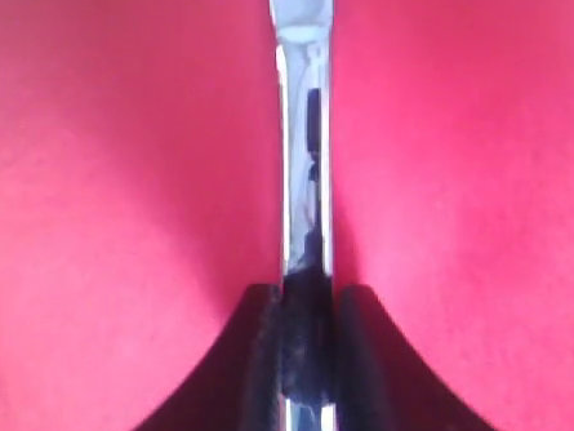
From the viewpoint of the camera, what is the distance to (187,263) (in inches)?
4.88

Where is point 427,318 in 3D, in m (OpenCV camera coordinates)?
(0.026, 0.019, 0.121)

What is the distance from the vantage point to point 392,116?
115 millimetres

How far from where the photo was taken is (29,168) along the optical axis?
0.405 feet

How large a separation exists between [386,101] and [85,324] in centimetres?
7.2

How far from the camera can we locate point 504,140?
113mm

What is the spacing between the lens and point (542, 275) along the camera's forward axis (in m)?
0.12

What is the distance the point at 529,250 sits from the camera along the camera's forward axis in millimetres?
116

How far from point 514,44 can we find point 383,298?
52mm

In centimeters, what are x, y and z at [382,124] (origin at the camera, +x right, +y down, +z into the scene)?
(1.8, -1.7, 11.5)

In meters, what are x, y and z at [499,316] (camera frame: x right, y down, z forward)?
(0.039, 0.019, 0.119)

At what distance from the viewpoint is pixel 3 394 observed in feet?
0.43

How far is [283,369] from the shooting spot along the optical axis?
88mm

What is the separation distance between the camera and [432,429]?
2.88 inches

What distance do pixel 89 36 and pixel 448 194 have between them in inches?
2.88

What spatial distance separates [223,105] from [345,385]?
5.7 cm
